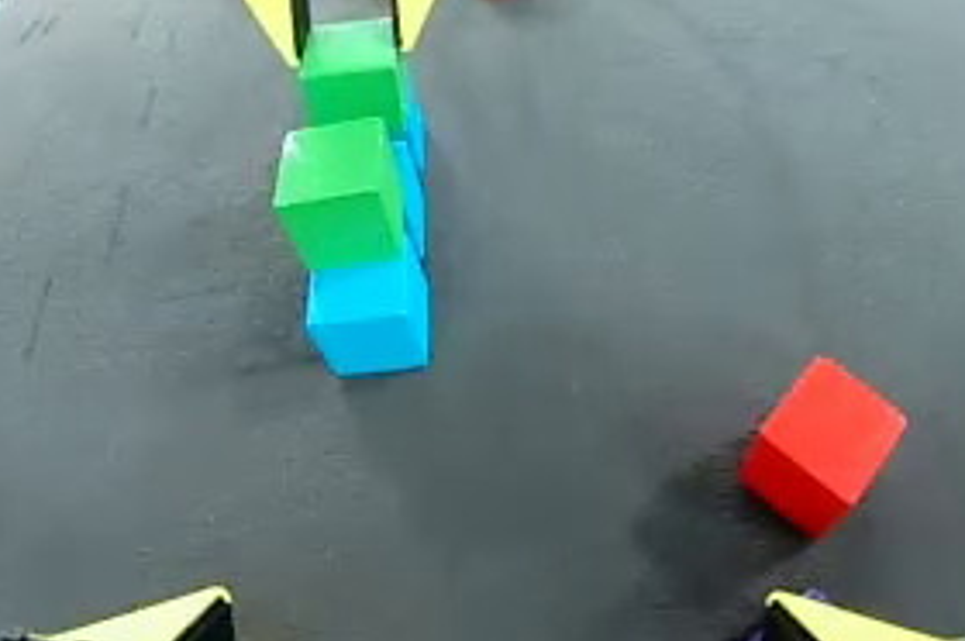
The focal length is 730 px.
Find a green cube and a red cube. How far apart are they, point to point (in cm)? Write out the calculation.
Green cube: pixel (336, 201), depth ~ 18.6 cm
Red cube: pixel (825, 442), depth ~ 16.3 cm
Offset across the image ~ 13.7 cm
Depth offset = 18.6 - 16.3 = 2.3 cm
Distance = sqrt(offset across the image**2 + depth offset**2) = sqrt(13.7**2 + 2.3**2) = 13.9 cm
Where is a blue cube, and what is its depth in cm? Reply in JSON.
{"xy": [367, 308], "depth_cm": 20.0}
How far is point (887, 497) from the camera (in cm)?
18.2
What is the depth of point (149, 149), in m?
0.30
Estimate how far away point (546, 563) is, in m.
0.19
